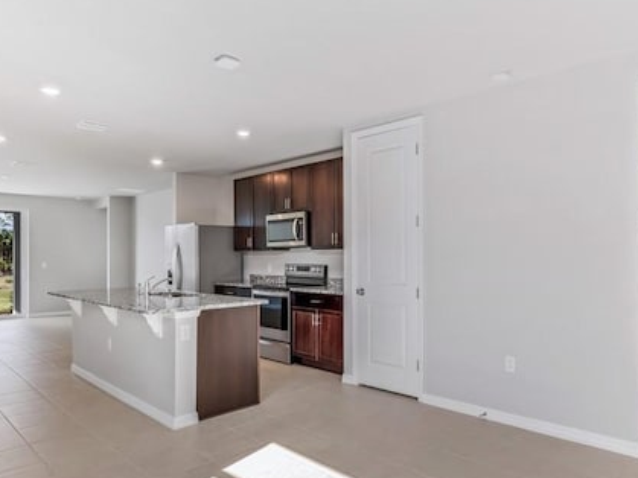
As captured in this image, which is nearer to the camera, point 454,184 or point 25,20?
point 25,20

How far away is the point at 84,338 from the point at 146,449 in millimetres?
2322

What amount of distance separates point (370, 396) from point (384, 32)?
9.87ft

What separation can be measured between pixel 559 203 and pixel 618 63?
0.95 m

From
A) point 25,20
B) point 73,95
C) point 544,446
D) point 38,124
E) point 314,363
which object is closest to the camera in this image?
point 25,20

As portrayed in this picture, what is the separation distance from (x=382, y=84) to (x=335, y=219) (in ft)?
6.87

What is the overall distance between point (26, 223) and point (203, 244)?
519 cm

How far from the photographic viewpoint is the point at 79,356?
199 inches

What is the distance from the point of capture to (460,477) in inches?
103

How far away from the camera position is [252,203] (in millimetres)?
6769

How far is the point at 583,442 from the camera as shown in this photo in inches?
120

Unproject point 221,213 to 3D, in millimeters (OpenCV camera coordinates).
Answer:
(-1545, -393, 7495)

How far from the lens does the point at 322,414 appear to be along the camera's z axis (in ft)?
12.2

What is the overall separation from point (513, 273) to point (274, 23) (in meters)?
2.40

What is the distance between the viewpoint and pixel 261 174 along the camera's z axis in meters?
6.67

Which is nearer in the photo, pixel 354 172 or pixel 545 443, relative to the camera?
pixel 545 443

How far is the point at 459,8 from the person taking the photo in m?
2.42

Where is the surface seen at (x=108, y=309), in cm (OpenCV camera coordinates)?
(-196, 67, 440)

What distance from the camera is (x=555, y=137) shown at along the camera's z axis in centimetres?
330

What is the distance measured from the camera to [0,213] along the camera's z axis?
9535 mm

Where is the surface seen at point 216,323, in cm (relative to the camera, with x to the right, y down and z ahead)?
(-83, 69, 380)

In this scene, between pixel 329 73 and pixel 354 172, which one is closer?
pixel 329 73

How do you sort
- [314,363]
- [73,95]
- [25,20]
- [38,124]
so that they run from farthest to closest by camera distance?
1. [314,363]
2. [38,124]
3. [73,95]
4. [25,20]
